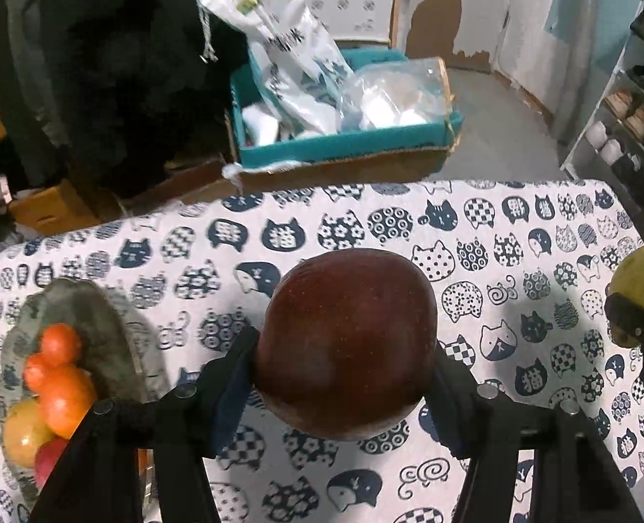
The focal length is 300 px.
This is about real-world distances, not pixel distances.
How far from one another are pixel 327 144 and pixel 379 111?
0.11 metres

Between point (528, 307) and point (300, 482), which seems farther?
point (528, 307)

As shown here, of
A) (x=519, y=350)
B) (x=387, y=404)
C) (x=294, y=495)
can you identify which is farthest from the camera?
(x=519, y=350)

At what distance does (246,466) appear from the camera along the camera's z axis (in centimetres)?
16.3

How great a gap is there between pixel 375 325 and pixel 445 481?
192 mm

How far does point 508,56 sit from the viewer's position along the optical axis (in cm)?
116.4

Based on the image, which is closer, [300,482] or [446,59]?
[300,482]

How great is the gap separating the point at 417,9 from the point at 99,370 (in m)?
1.69

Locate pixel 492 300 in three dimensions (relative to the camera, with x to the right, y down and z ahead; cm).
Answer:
(16.0, 3.8, 25.1)

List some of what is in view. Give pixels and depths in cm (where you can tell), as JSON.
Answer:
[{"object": "grey-green plate", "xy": [85, 315], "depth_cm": 23.5}, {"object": "teal box", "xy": [346, 143], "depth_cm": 38.8}, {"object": "dark red apple", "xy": [346, 339], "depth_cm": 8.0}, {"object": "shoe rack", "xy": [641, 113]}, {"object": "yellow fruit", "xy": [24, 433]}, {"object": "cat-print tablecloth", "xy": [508, 236], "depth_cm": 27.8}]

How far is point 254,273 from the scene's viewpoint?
0.25 m

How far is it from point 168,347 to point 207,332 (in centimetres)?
3.9

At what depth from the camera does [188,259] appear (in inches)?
9.59

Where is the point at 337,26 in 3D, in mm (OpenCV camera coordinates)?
(27, -483, 483)

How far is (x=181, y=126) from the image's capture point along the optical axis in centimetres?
49.4

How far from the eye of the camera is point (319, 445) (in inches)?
7.32

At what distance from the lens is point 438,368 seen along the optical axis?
0.08 meters

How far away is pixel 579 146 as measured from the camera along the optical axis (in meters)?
0.77
